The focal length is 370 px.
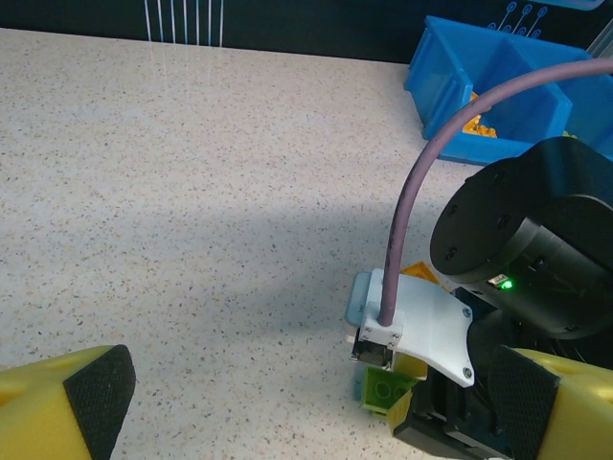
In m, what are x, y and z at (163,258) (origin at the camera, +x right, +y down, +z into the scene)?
(-0.138, 0.028, 0.359)

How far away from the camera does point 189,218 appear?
393 mm

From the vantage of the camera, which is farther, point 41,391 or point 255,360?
point 255,360

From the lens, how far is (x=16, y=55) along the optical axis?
0.50 m

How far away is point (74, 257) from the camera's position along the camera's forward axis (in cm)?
34.1

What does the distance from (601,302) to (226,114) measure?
0.47 m

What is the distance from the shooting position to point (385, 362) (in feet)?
0.72

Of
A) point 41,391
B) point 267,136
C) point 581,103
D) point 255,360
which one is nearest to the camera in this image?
point 41,391

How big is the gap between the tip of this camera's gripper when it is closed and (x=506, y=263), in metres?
0.09

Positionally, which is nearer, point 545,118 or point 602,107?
point 545,118

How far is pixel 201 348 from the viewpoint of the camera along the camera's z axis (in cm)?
31.5

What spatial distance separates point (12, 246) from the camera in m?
0.34

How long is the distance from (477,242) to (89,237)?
34.7 centimetres

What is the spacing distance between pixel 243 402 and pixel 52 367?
24.4cm

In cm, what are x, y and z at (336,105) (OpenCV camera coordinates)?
(4.7, -19.3, 58.1)

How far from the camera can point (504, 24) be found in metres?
0.71

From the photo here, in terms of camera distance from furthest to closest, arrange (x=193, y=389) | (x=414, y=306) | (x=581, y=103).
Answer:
(x=581, y=103)
(x=193, y=389)
(x=414, y=306)

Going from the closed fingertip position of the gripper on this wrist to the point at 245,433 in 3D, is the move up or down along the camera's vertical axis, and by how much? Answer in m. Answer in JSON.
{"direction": "down", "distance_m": 0.121}

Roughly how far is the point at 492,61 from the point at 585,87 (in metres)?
0.17

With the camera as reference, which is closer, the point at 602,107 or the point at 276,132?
the point at 276,132

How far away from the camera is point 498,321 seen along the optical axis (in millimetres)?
205

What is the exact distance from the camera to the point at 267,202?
0.43 metres

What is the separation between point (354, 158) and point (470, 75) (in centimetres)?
33.0

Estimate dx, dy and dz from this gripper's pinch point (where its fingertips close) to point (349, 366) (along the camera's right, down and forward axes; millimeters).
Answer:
(37, 88, 238)

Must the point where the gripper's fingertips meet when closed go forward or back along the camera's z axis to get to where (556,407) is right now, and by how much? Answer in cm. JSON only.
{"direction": "back", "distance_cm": 2.4}

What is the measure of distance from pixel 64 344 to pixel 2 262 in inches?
4.03

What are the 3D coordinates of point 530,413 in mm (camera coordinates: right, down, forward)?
(47, 38, 77)
